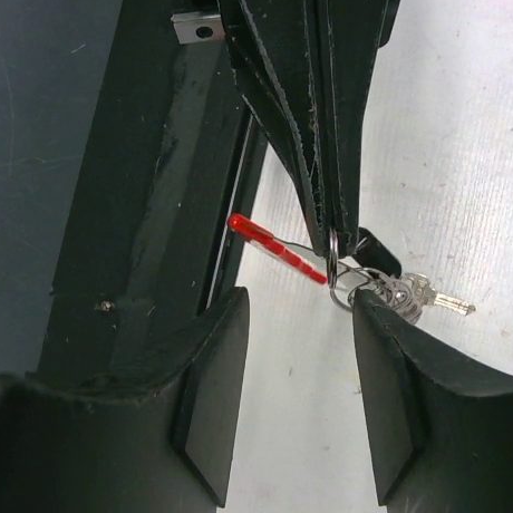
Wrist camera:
Q: In image terms, is the small metal key left of the end effector? Answer in JSON.
A: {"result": false}
Q: How far does the arm still need to advance before the fingertips are even with the small metal key (centimeters)? Answer in JSON.
A: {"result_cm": 9.4}
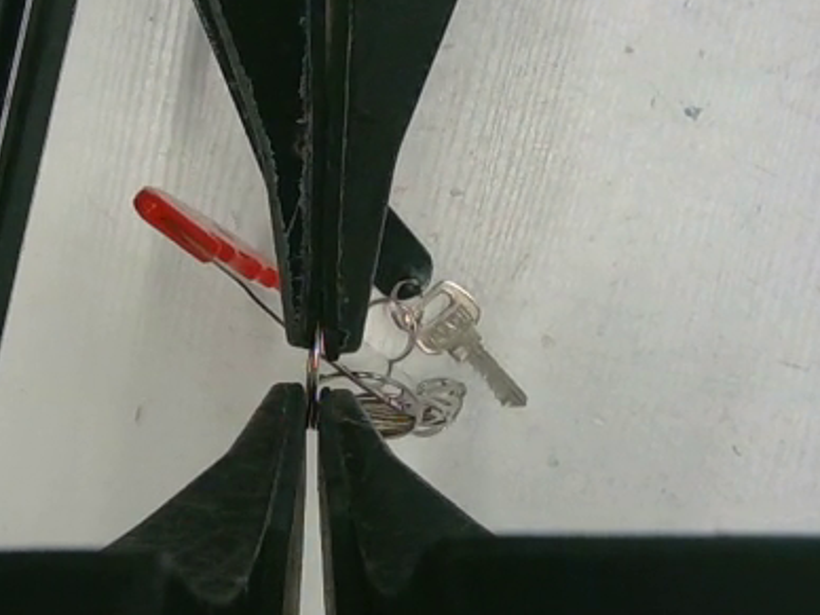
Q: In image terms, is the red tag left of the end effector? Answer in JSON.
A: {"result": true}
Q: How far does the arm still need to advance before the fingertips are even with the red tag (centimeters)? Answer in JSON.
A: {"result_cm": 12.7}
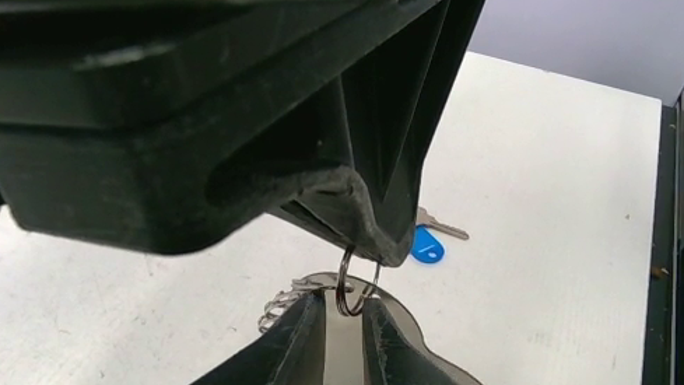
Q: In image terms, is the small metal key at 460,235 left of the end effector? Answer in JSON.
A: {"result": false}
Q: How far does the arm still need to advance before the fingertips are even with the small blue-tagged key at 428,251 (centimeters)? Answer in JSON.
A: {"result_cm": 14.6}
